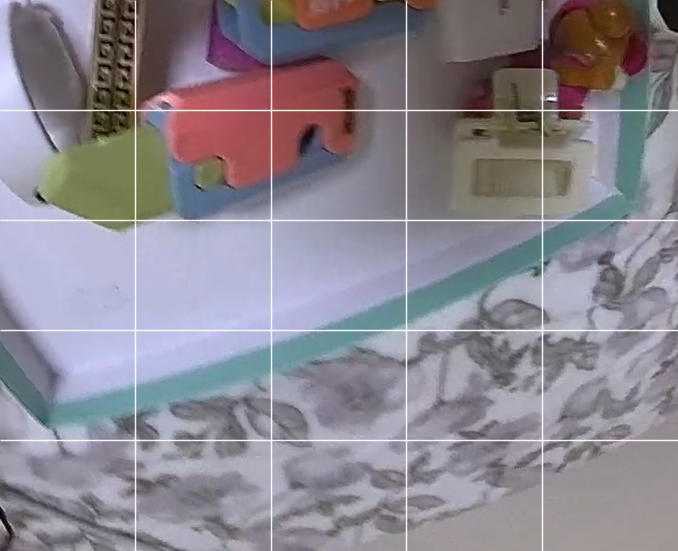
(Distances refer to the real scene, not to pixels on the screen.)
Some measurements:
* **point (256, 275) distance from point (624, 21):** 17.6 cm
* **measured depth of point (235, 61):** 16.2 cm
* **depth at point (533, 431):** 41.4 cm
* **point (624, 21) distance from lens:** 17.8 cm
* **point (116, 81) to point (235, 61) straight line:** 3.7 cm
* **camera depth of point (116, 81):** 15.2 cm
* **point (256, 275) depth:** 23.6 cm
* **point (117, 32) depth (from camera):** 14.3 cm
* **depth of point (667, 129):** 27.6 cm
